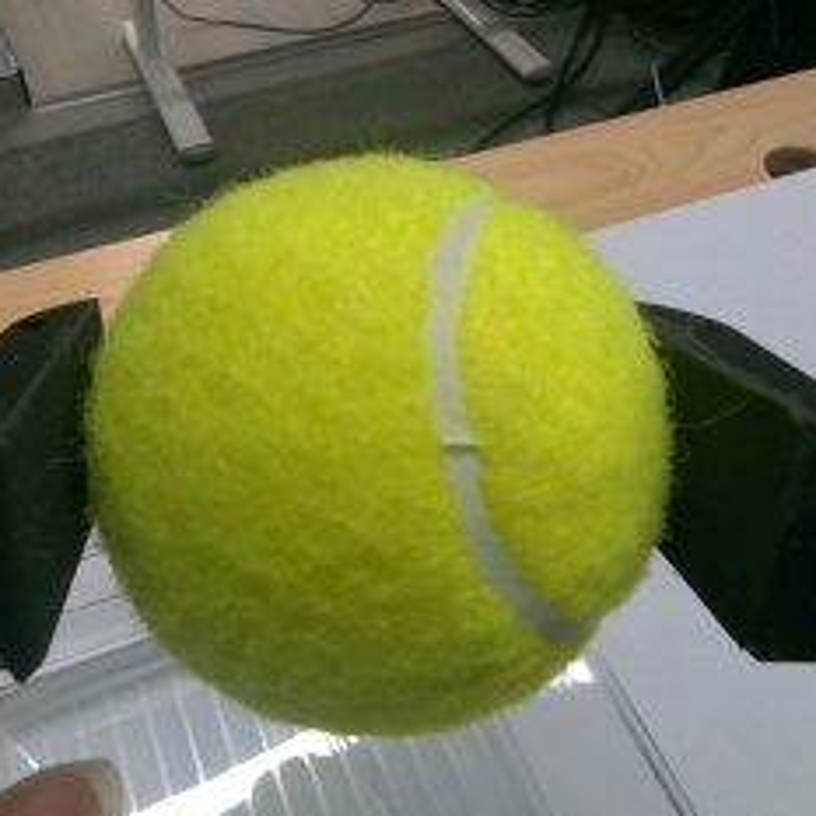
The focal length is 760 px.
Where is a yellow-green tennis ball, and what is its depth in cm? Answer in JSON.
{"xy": [379, 436], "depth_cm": 7.4}
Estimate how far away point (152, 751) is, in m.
0.225
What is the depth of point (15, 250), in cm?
136.9
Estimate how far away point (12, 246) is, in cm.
137.3
